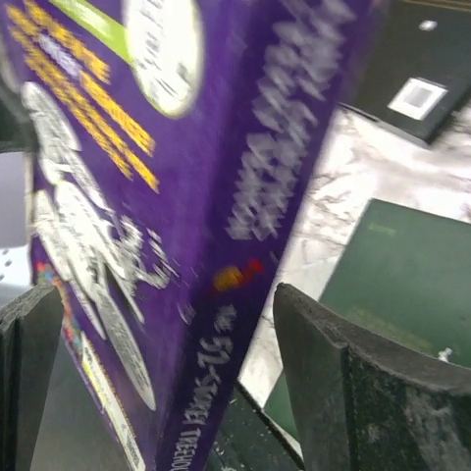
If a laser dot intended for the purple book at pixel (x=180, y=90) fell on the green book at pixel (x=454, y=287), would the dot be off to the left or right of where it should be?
Right
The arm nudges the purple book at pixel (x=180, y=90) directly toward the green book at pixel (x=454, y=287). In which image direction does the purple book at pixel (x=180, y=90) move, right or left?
Right
